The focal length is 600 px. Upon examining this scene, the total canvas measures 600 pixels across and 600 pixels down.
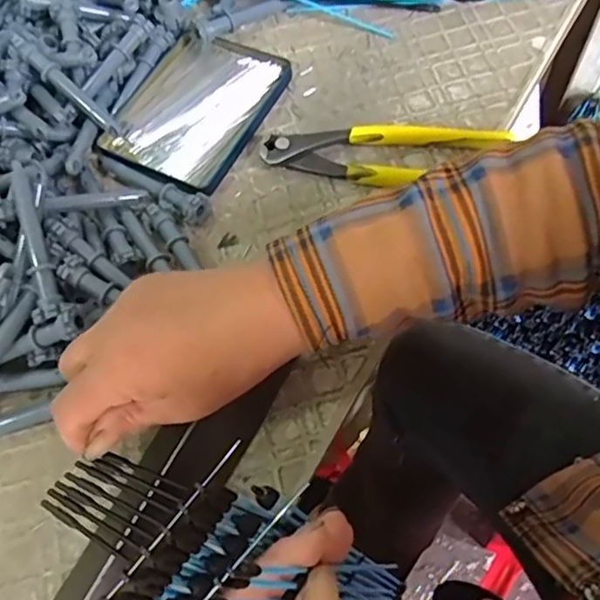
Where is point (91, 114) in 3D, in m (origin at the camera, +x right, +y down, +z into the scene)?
(-0.144, -0.128, 0.412)

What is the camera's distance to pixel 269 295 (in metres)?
0.272

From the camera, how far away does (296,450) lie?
12.94 inches

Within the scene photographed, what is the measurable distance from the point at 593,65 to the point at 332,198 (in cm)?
63.5

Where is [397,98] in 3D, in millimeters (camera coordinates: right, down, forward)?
(70, -146, 433)

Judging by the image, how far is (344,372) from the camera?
34.7 centimetres

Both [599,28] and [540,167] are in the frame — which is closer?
[540,167]

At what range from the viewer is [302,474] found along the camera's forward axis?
32.2 cm

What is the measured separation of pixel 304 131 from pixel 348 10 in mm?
124

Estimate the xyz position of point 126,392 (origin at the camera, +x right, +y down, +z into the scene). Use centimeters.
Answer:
(-7.7, 4.1, 26.5)

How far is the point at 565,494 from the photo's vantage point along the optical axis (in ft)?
1.403

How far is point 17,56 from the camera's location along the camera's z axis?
414mm

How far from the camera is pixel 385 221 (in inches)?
10.65

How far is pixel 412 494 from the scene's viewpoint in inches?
29.29

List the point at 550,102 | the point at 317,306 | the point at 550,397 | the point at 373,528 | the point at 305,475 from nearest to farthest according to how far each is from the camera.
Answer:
the point at 317,306 → the point at 305,475 → the point at 550,397 → the point at 373,528 → the point at 550,102

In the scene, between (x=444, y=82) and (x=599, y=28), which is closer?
(x=444, y=82)

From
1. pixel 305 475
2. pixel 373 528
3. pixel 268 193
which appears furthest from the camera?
pixel 373 528

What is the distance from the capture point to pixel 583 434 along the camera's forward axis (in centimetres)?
51.0

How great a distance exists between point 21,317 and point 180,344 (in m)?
0.131

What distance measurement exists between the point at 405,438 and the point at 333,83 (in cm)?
34.8

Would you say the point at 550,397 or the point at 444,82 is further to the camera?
the point at 550,397

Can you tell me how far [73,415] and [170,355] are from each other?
52mm

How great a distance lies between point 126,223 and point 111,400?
159mm
